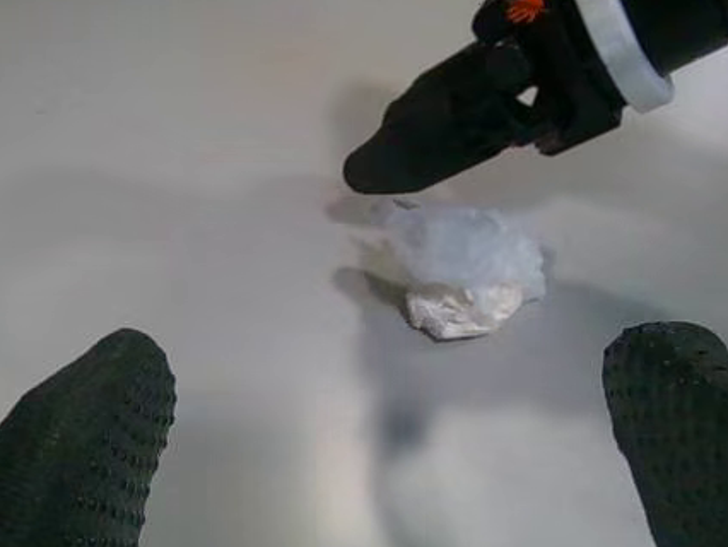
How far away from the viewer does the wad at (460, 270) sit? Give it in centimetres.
28.6 centimetres
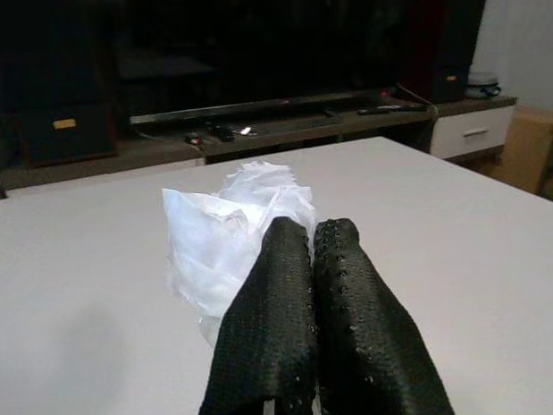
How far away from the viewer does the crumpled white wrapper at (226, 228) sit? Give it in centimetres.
11.4 centimetres
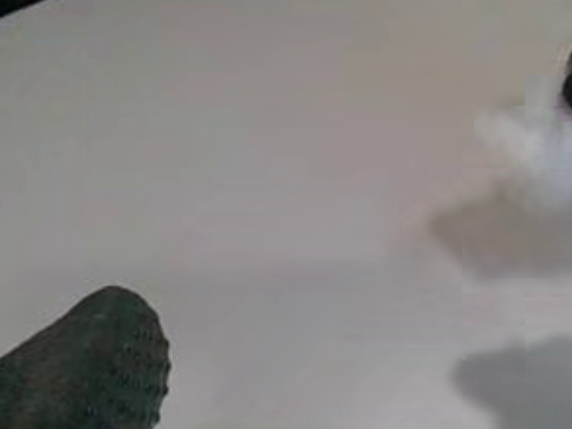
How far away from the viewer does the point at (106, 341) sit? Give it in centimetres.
8.4 centimetres
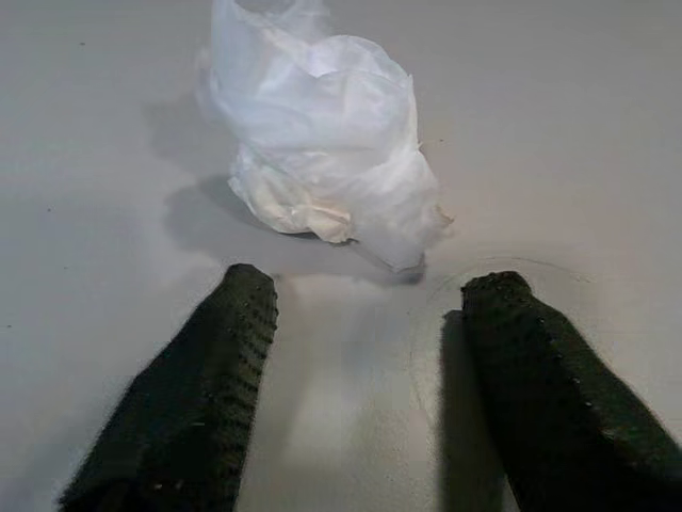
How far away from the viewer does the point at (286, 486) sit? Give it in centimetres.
8.1 centimetres
